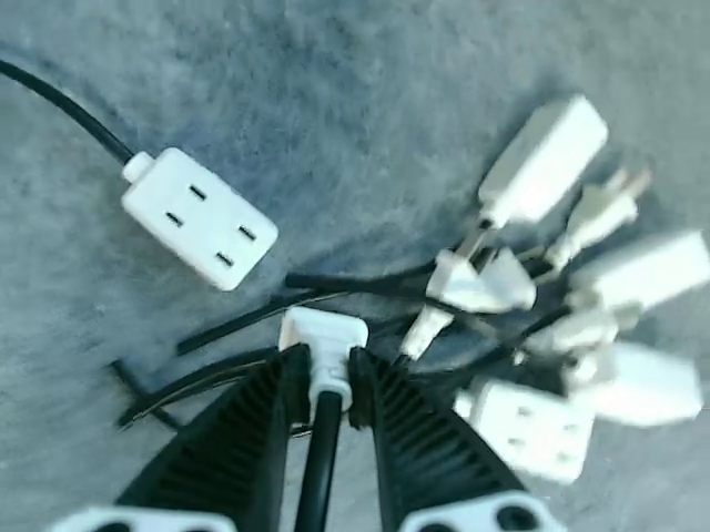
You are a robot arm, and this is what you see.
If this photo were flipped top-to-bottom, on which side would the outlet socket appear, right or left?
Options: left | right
left

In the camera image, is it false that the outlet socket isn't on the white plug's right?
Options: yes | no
no

